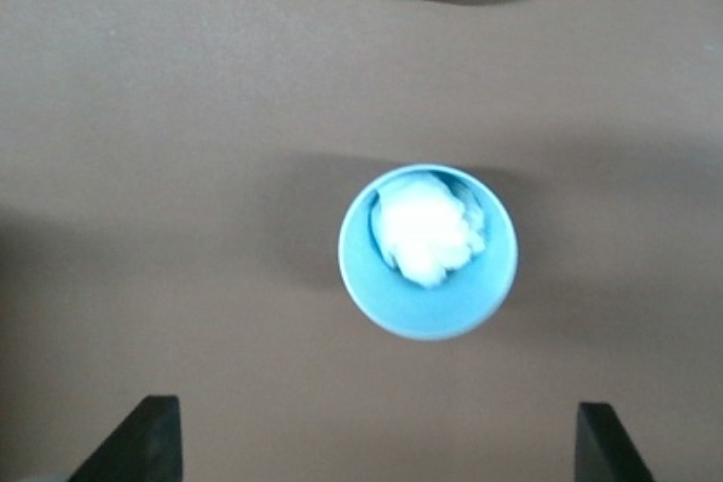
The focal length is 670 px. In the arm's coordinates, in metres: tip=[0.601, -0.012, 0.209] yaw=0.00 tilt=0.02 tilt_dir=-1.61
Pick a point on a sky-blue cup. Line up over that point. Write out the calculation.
Sky-blue cup: at (444, 311)
Going straight down, the gripper lands at: (402, 271)
Gap right in the picture ≈ 0.020 m
Gap up in the picture ≈ -0.015 m
Picture right, in the arm's axes = (cos(yaw), sin(yaw)) = (cos(0.00), sin(0.00)) = (1.000, 0.000)
Picture up, in the arm's axes = (-sin(yaw), cos(yaw)) = (0.000, 1.000)
Move = gap right × picture right + gap up × picture up = 0.020 × (1.000, 0.000) + (-0.015) × (0.000, 1.000) = (0.020, -0.015) m
Goal = tip + move = (0.601, -0.012) + (0.020, -0.015) = (0.621, -0.027) m
Length of the move = √(0.020² + (-0.015)²) = 0.025 m
Lined up to begin with (within 0.02 m)? 0.025 ≥ 0.02, so no
